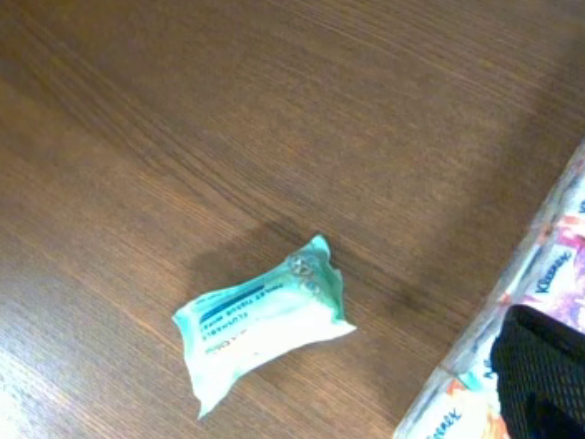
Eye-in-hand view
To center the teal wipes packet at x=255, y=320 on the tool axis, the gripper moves 1 centimetre to the right and 18 centimetres down.
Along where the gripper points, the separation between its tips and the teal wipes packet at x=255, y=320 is 19 centimetres.
